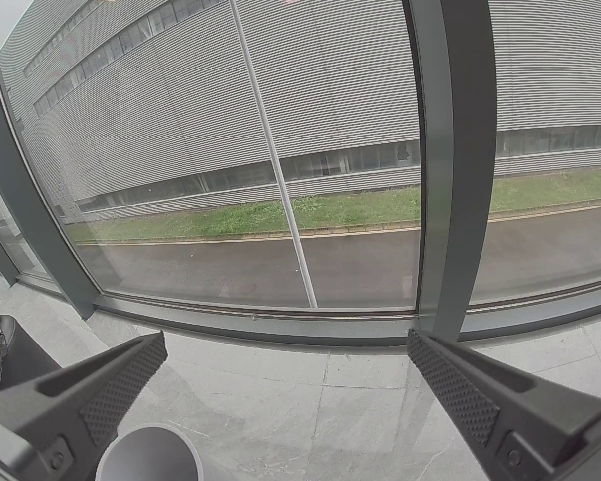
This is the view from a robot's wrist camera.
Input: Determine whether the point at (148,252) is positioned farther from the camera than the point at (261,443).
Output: Yes
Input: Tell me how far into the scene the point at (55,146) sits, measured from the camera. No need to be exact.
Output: About 631 mm
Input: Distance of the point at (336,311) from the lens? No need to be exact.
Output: About 787 mm
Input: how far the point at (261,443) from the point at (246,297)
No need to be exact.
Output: About 430 mm
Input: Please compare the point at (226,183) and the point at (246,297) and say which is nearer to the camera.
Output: The point at (226,183)
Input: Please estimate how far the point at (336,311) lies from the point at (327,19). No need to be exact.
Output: About 741 mm
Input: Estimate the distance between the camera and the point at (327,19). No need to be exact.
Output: About 356 mm
